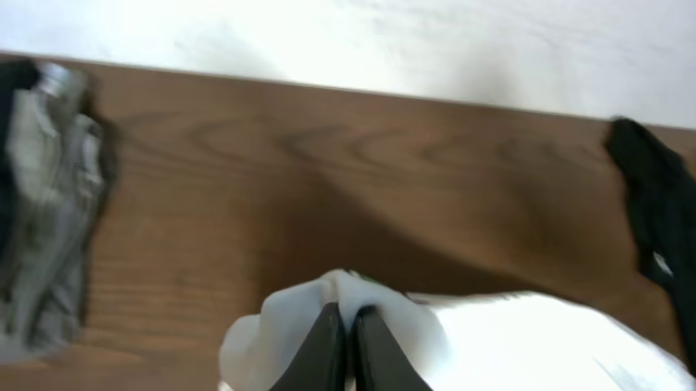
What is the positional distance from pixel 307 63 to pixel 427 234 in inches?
10.97

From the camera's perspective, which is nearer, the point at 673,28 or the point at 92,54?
the point at 92,54

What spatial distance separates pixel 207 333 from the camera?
34.6 centimetres

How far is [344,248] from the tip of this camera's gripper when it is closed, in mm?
326

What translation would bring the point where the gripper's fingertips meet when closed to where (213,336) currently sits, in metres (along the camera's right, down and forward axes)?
(-0.135, 0.105, 0.251)

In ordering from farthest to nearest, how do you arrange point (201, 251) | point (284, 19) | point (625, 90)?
point (625, 90) → point (284, 19) → point (201, 251)

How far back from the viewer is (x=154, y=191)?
0.39m

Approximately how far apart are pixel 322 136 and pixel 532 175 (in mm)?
330

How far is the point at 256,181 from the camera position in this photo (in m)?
0.43

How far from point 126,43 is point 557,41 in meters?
0.56

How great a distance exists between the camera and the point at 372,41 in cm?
45.3

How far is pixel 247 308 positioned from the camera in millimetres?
365

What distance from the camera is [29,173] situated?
30.0cm

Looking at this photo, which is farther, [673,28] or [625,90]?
[625,90]

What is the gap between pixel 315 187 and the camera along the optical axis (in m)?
0.45

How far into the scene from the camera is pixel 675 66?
53.5cm

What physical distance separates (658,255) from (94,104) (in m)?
0.79

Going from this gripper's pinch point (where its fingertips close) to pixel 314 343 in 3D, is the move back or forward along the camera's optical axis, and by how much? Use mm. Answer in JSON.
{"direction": "back", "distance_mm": 26}

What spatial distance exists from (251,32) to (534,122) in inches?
18.60

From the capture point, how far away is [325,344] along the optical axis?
2.71 inches

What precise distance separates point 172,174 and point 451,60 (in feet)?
1.29

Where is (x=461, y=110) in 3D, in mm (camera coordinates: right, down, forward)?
(177, -138, 569)

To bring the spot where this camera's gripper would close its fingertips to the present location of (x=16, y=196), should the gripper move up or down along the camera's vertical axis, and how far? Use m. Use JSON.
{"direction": "up", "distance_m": 0.033}

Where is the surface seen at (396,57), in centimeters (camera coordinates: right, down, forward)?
(6.1, -18.9, 47.8)

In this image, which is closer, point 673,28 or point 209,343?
point 209,343

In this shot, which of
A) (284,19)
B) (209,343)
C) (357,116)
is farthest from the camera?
(357,116)

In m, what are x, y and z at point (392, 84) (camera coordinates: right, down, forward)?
(0.060, -0.167, 0.527)
